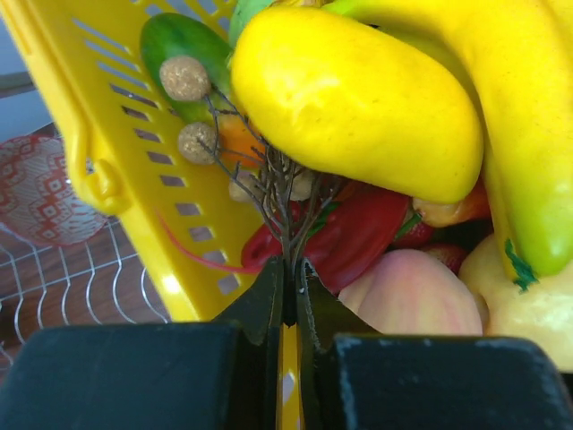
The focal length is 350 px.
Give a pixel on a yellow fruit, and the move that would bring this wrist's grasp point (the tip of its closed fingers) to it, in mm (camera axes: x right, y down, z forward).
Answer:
(349, 98), offset (21, -60, -27)

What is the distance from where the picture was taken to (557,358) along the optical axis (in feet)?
0.500

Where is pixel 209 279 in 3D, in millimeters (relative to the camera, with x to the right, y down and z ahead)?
(-42, 29, 175)

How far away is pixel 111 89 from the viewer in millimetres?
189

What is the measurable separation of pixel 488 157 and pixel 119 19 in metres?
0.230

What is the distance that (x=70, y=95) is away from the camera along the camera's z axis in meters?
0.160

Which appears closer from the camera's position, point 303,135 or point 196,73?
point 303,135

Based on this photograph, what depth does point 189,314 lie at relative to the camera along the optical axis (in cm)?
15.6

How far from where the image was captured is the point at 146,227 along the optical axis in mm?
159

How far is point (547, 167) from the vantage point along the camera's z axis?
0.371 ft

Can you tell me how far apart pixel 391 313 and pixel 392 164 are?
0.065 meters

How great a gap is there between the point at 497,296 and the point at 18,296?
19.91 inches

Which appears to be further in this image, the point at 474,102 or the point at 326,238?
the point at 326,238

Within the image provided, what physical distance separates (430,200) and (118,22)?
0.217 metres

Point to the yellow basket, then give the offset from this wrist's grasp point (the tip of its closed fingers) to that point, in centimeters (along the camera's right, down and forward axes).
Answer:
(103, 98), offset (-9.5, -8.0, 2.8)

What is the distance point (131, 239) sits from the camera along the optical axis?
0.530 ft

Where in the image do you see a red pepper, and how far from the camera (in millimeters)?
(363, 240), 171 millimeters

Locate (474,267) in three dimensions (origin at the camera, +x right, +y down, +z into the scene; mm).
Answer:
(93, 24, 180)

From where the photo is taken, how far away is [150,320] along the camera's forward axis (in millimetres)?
377

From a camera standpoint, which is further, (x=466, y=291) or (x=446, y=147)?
(x=466, y=291)
